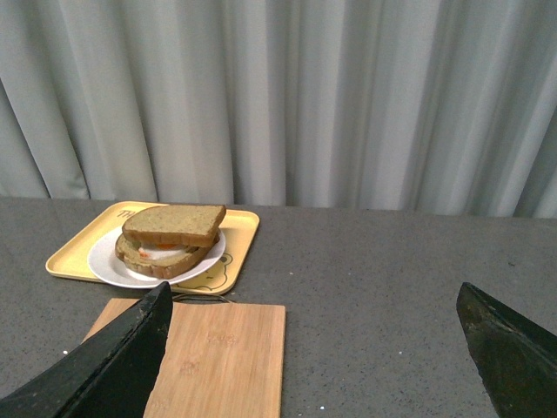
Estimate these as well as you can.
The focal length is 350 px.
**Looking at this photo, what's the depth of the surface at <274, 340> (cm)?**
approximately 40.8 cm

**What depth would a depth sensor at the camera report for the surface at <82, 311> (cm)?**
approximately 47.1 cm

**Relative to the camera, is the surface at <249, 195> nearer than the surface at <177, 39>? Reply YES or NO.**
NO

**Depth to the surface at <78, 303>, please. (in cm)**
approximately 48.4 cm

**dist the surface at <177, 39> to the surface at <249, 195> (cm)?**
approximately 32.2 cm

**If I'm looking through this camera, how far away is the surface at <153, 73> (cm)?**
approximately 61.2 cm

**How far does the camera sit from the surface at <352, 152> (cm)?**
approximately 69.6 cm

**what's the real distance the surface at <78, 303> to the surface at <153, 73>
(in cm)**
approximately 40.0 cm

